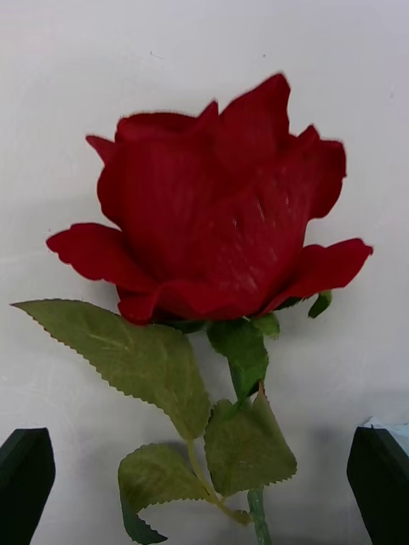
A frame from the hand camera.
Input: What's the depth to the surface at (211, 219)?
Output: 8.2 centimeters
Input: How much distance separates the camera from the surface at (75, 354)?
Output: 13.5 centimeters
Input: Taking depth into account, what's the distance between the surface at (211, 397) and the surface at (391, 140)?
Output: 13.9 centimeters
Input: Estimate the camera's range to the surface at (14, 250).
Output: 13.3 centimeters
Input: Is the surface at (338, 312) out past 6.8 centimeters from the camera? (Y/N)
Output: Y
Input: What distance is the surface at (391, 140) from the camera at?
Output: 15.0 centimeters
Input: Tell me the distance from the viewpoint to the surface at (211, 397).
Output: 14.1 centimeters
Input: How far is the surface at (60, 108) from me, looking through this camera?
Output: 13.5 centimeters
